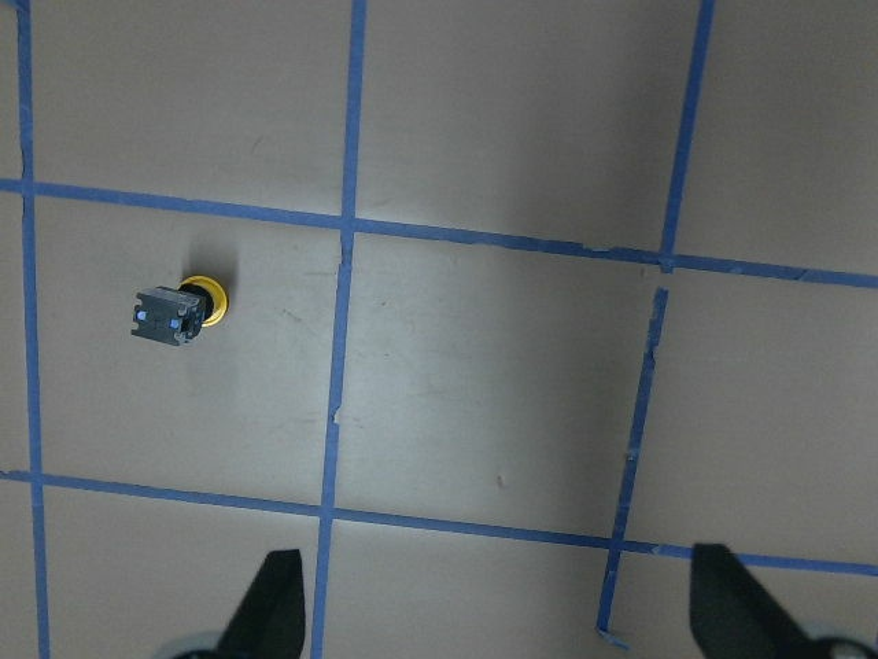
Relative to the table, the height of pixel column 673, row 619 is 0 mm.
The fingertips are 315 mm off the table.
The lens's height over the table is 456 mm.
